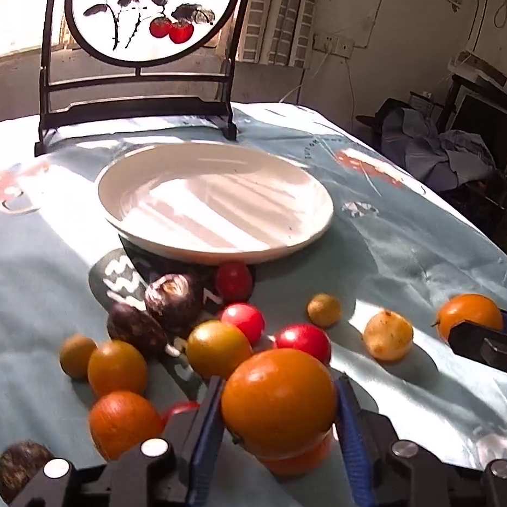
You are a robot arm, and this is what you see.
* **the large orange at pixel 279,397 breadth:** 3.7 cm
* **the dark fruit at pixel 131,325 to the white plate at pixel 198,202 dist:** 20.5 cm
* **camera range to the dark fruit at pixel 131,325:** 18.7 cm
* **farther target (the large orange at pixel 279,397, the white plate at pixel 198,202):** The white plate
